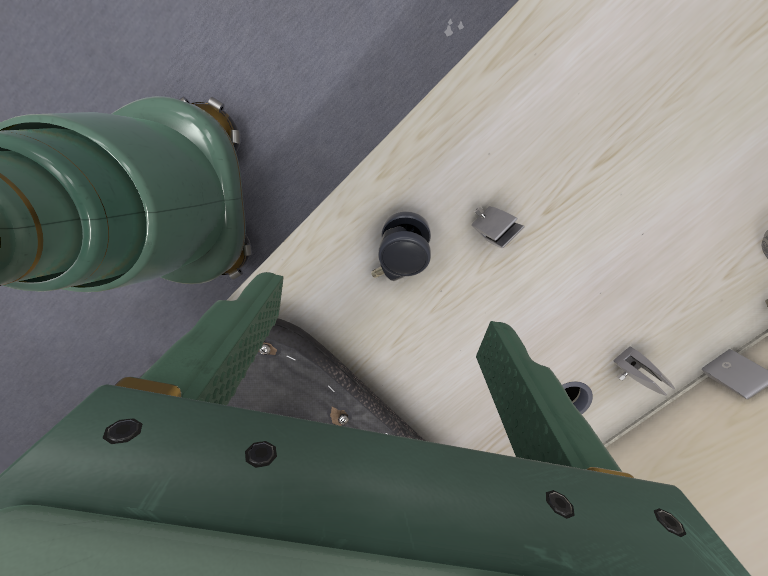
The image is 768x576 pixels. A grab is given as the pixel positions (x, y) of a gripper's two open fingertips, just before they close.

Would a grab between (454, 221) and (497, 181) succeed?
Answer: No

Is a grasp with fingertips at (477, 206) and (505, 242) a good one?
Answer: Yes

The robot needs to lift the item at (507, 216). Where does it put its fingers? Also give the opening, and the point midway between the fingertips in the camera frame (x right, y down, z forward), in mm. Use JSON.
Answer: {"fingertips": [[473, 242], [515, 203]], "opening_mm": 64, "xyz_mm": [130, -76, 410]}

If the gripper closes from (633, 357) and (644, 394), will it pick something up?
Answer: Yes

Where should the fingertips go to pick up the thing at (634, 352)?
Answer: [[630, 384], [658, 357]]

